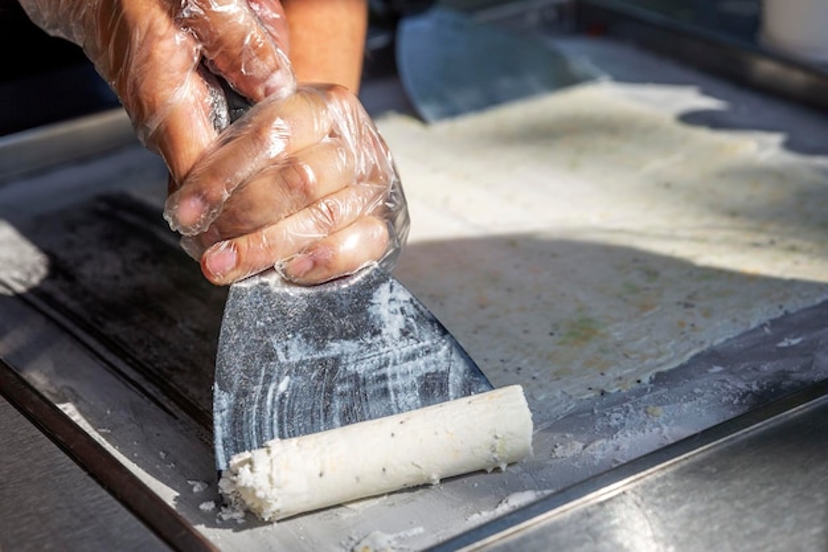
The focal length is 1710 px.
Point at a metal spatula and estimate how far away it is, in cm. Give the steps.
Pixel: (330, 359)
Edges: (216, 375), (456, 343)
Apparent span = √((456 - 216)² + (375 - 343)²) = 242 px
Actual span ≈ 8.3 cm
Depth = focal length · actual span / apparent span = 1710 · 8.3 / 242 = 58.6 cm
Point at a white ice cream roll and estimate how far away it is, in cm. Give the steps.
Pixel: (381, 454)
Edges: (222, 491), (529, 420)
Apparent span = √((529 - 222)² + (491 - 420)²) = 315 px
Actual span ≈ 10.1 cm
Depth = focal length · actual span / apparent span = 1710 · 10.1 / 315 = 54.8 cm
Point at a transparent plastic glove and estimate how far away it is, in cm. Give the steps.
Pixel: (292, 193)
Edges: (171, 223), (393, 167)
Apparent span = √((393 - 171)² + (223 - 167)²) = 229 px
Actual span ≈ 8.1 cm
Depth = focal length · actual span / apparent span = 1710 · 8.1 / 229 = 60.5 cm
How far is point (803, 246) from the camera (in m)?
0.700
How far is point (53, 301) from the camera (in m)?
0.700
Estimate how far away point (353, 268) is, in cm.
60.9
